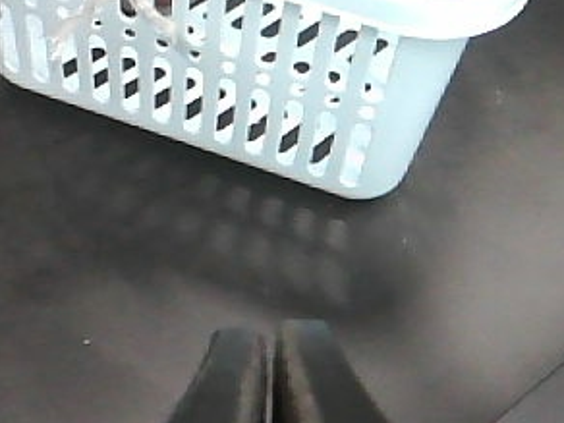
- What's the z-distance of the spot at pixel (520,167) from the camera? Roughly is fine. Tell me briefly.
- 503mm, roughly.
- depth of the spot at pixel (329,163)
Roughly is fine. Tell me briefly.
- 441mm, roughly.
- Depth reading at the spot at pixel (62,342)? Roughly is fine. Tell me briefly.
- 404mm.
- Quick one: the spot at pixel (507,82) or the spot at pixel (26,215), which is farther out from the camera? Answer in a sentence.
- The spot at pixel (507,82), it's more distant.
